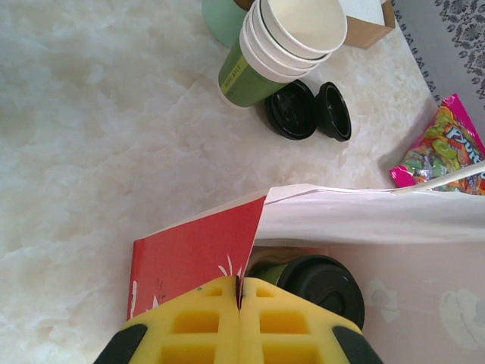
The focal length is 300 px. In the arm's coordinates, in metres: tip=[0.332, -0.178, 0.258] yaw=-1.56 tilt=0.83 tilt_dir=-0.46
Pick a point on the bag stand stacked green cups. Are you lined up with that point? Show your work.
Bag stand stacked green cups: at (284, 46)
Spot straight below the gripper: (189, 283)
Error right in the picture ≈ 0.090 m
Error up in the picture ≈ 0.196 m
Picture right, in the arm's axes = (cos(yaw), sin(yaw)) = (cos(-1.56), sin(-1.56)) = (0.011, -1.000)
Picture up, in the arm's axes = (-sin(yaw), cos(yaw)) = (1.000, 0.011)
Move = error right × picture right + error up × picture up = 0.090 × (0.011, -1.000) + 0.196 × (1.000, 0.011) = (0.197, -0.088) m
New position = tip + move = (0.332, -0.178) + (0.197, -0.088) = (0.529, -0.266) m
Length of the move = √(0.197² + (-0.088)²) = 0.216 m
Lined up (within 0.02 m)? 0.216 ≥ 0.02, so no
